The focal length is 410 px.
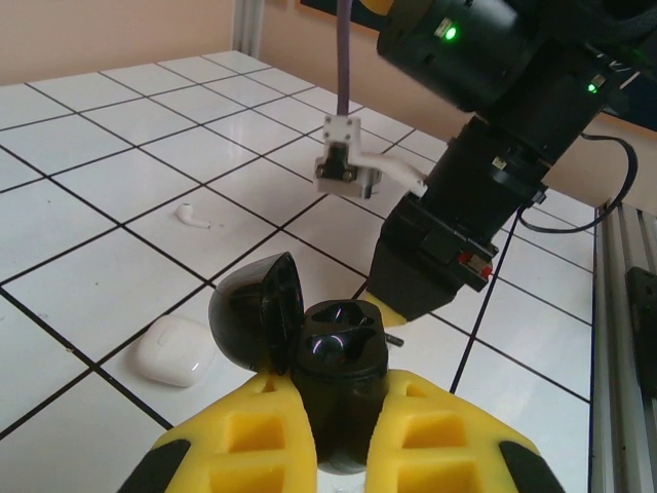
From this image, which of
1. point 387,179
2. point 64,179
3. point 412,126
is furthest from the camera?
point 412,126

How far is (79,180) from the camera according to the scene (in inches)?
15.16

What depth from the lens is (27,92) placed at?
488mm

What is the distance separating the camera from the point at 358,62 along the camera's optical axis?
0.74 meters

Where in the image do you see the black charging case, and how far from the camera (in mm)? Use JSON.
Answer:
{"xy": [344, 375], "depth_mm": 77}

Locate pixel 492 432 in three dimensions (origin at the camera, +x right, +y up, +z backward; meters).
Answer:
(0.026, -0.029, -0.064)

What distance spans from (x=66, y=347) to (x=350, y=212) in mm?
289

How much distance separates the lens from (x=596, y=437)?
0.29 metres

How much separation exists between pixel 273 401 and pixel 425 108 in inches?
28.68

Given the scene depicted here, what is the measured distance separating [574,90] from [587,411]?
0.24m

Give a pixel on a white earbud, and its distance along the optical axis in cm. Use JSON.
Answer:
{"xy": [187, 215], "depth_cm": 37.0}

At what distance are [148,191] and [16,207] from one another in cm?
10.6

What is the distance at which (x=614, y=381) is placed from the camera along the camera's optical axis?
33.6 cm

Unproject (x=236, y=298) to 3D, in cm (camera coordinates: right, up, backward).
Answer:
(-1.8, -1.0, -8.3)

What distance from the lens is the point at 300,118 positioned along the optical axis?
609 millimetres

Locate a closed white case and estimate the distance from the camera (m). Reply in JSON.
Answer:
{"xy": [177, 349], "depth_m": 0.255}

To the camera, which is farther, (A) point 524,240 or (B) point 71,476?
(A) point 524,240

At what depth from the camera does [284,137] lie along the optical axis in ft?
1.80

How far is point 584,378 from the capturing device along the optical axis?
0.33m

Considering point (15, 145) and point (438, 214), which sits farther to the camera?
point (15, 145)
